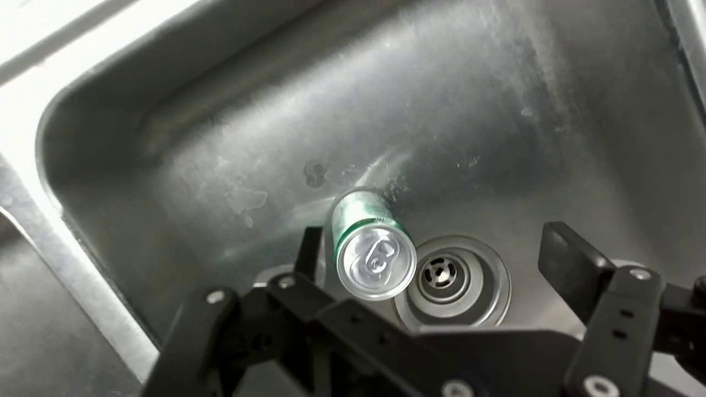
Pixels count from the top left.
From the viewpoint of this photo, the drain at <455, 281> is 0.39 metres away.
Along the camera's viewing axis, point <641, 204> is 0.35 metres out.
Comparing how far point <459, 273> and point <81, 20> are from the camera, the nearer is point <81, 20>.
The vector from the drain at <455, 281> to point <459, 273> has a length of 0.01 metres.
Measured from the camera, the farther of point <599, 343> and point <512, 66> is point <512, 66>.
